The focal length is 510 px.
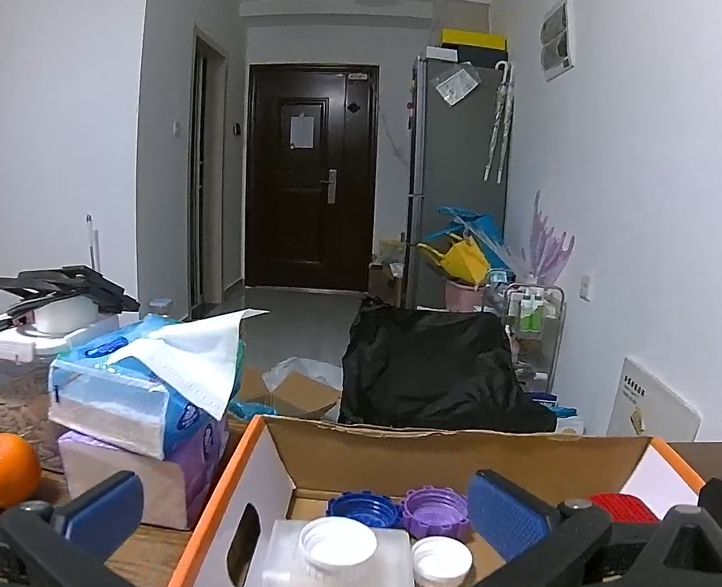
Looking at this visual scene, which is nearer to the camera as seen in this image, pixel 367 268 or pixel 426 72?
pixel 426 72

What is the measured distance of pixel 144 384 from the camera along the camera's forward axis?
0.292 m

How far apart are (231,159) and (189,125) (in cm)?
98.0

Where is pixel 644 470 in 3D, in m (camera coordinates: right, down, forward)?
(0.234, 0.134, 0.348)

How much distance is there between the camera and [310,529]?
10.58 inches

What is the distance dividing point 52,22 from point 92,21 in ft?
0.880

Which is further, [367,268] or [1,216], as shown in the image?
[367,268]

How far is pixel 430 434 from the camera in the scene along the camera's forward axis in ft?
1.173

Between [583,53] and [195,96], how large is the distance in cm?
252.4

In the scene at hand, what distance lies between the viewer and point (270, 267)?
15.131 ft

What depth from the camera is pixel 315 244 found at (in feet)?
15.009

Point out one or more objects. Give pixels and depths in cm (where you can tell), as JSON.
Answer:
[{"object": "box stand tissue packs", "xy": [146, 400], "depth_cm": 29.3}, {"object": "purple lid", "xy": [436, 509], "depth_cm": 33.9}, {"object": "open cardboard box", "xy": [446, 447], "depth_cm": 36.0}, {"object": "white lid", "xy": [441, 563], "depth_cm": 28.4}, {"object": "white cap", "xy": [337, 560], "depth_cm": 24.8}, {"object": "blue lid", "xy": [364, 509]}]

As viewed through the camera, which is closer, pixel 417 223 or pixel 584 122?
pixel 584 122

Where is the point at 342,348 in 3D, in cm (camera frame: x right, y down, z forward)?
(-10.9, 33.3, 309.5)

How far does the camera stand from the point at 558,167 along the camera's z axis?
2.000 metres

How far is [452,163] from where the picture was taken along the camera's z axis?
278.2 centimetres

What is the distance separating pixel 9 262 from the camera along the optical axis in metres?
2.370

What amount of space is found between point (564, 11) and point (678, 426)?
1653 mm
